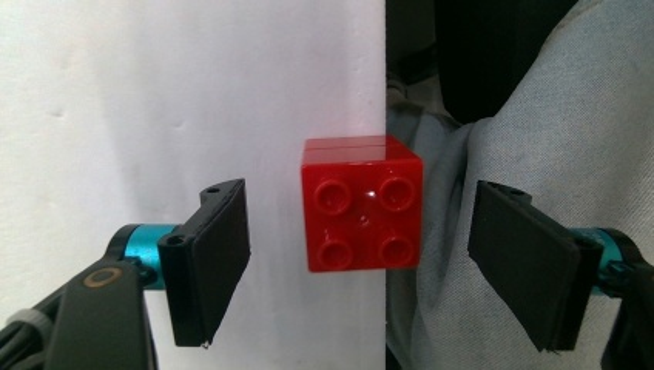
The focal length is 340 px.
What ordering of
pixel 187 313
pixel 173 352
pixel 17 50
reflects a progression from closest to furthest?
pixel 187 313
pixel 17 50
pixel 173 352

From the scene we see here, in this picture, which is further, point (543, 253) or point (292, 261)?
point (292, 261)

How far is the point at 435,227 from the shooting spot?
16.2 centimetres

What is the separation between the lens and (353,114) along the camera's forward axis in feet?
0.400

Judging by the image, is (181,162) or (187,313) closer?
(187,313)

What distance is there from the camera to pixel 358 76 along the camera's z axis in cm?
11.9

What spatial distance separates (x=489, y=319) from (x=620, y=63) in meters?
0.105

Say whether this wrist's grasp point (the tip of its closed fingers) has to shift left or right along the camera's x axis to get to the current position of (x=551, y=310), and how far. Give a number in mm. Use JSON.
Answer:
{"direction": "right", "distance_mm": 37}

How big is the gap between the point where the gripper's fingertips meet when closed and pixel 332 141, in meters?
0.025

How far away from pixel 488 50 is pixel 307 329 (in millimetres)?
246

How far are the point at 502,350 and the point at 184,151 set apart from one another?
0.146m

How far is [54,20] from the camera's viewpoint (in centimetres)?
11.4

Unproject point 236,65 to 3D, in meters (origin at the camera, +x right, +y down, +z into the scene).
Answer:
(-0.032, -0.042, 0.117)

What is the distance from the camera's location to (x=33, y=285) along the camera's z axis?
143 mm

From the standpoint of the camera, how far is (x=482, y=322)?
0.134 metres

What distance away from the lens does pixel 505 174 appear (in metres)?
0.140

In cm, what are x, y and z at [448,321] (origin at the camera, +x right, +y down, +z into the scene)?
(5.1, 5.8, 14.2)

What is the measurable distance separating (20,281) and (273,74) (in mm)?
140

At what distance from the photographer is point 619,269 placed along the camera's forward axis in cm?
7.0

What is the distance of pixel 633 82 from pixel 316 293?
14.0 cm

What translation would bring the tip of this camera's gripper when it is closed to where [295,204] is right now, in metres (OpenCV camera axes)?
(-0.022, 0.000, 0.018)

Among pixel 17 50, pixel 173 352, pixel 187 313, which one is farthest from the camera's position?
pixel 173 352

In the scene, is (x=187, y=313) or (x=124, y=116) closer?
(x=187, y=313)

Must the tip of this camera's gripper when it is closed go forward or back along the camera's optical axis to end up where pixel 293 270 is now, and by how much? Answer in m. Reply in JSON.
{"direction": "forward", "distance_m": 0.026}

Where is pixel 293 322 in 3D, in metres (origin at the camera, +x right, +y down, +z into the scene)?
(-0.015, 0.060, 0.147)

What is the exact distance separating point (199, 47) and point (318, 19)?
42 mm

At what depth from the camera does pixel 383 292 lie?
0.467 ft
